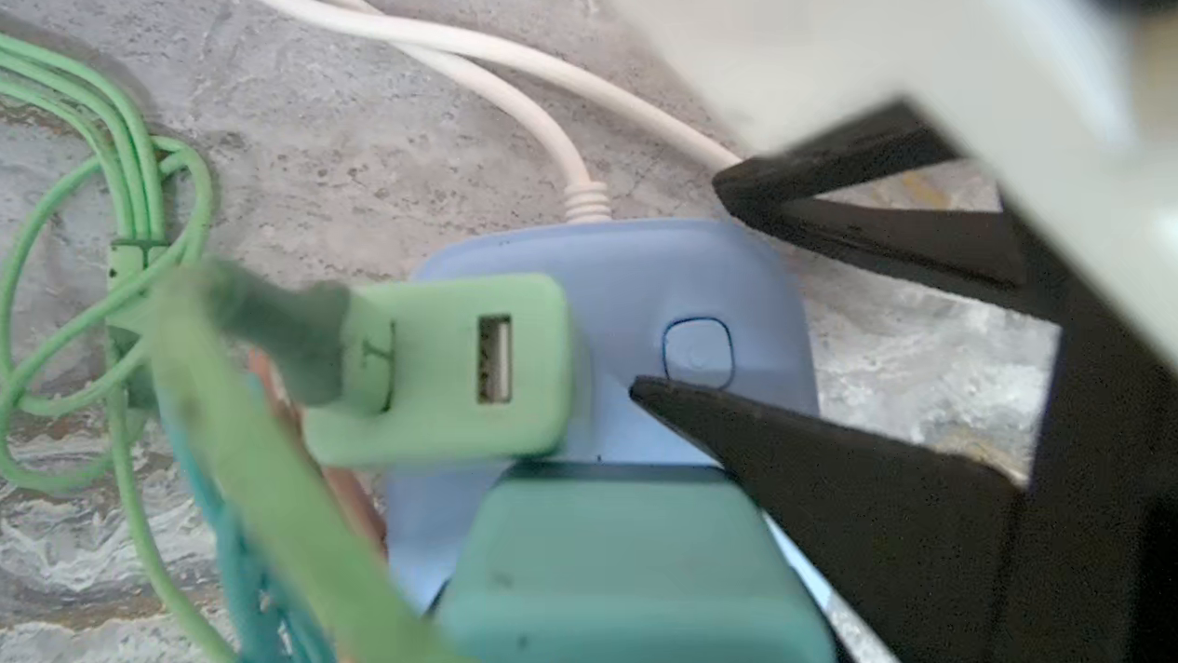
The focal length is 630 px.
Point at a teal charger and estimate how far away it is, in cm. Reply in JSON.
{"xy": [625, 597], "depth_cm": 6.1}
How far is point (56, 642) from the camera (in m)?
0.17
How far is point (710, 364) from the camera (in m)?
0.14
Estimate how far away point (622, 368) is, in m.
0.14
